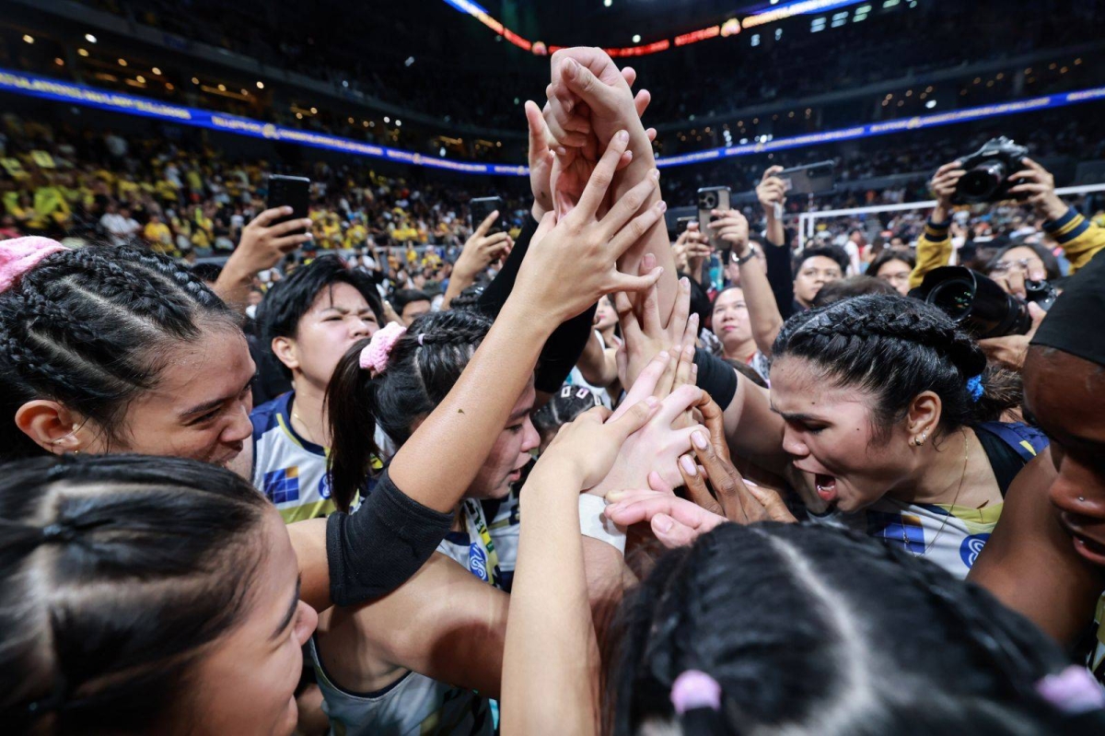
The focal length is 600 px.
<question>Camera-to-black dslr camera at (982,300) range (mm)?</question>
<answer>935mm</answer>
